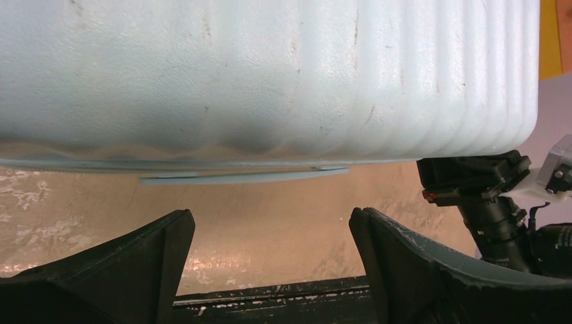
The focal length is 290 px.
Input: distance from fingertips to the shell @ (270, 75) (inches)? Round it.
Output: 3 inches.
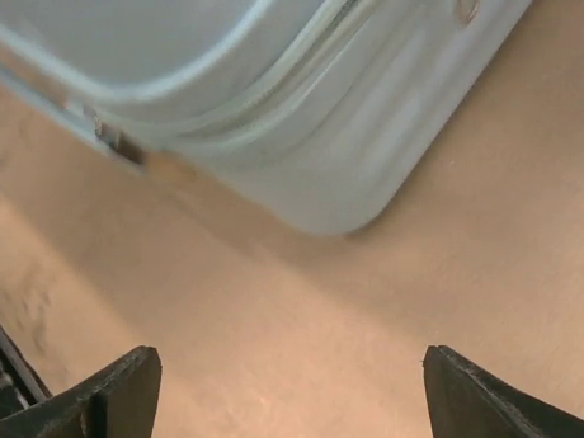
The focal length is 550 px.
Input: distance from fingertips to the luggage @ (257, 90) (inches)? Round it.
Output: 3 inches.
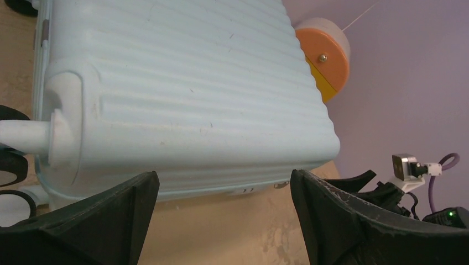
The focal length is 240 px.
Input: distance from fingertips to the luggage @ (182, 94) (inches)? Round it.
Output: 5 inches.
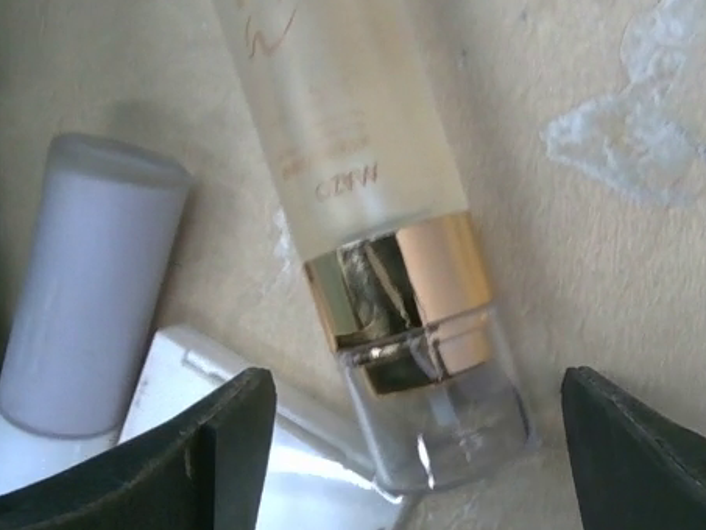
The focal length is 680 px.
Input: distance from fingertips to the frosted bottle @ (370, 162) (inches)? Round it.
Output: 2 inches.
